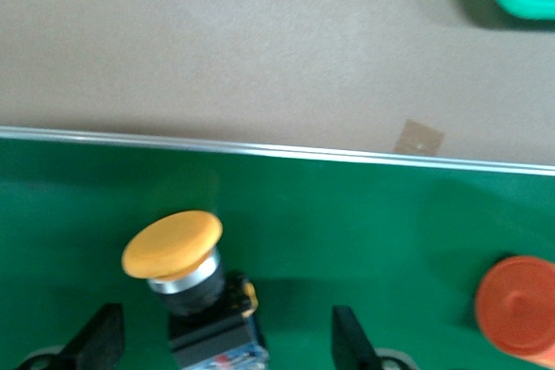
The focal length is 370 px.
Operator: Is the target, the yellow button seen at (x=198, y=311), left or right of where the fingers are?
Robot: left
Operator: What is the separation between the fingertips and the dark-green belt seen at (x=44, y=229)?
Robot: approx. 88 millimeters
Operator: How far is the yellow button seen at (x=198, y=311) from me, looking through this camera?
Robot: approx. 158 millimeters
